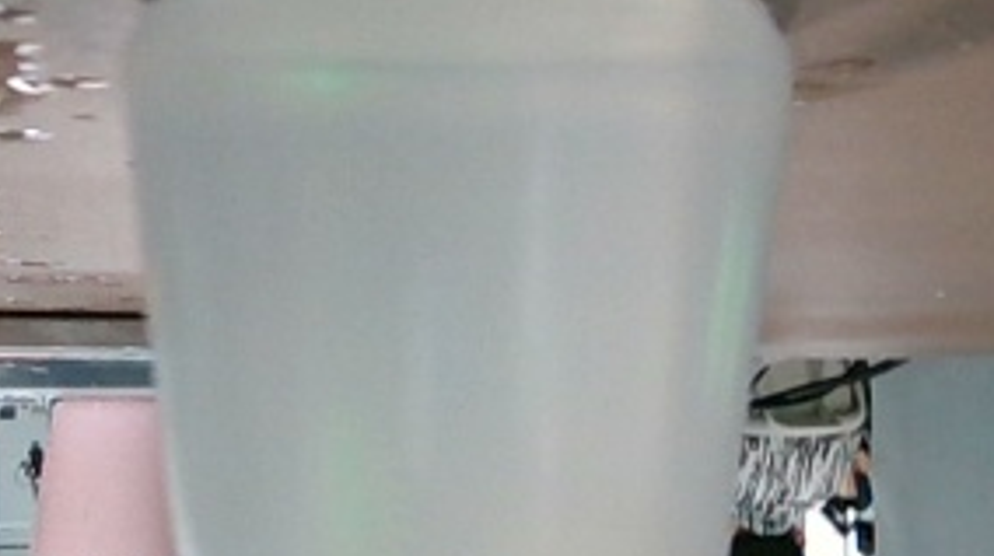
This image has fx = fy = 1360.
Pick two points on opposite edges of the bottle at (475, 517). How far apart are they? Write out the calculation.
Physical size ~ 5.7 cm
Opposite edges: (180, 517), (726, 517)
Size in pixels = 726 - 180 = 546 px
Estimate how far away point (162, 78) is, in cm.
13.8
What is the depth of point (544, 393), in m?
0.125
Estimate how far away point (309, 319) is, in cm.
12.7
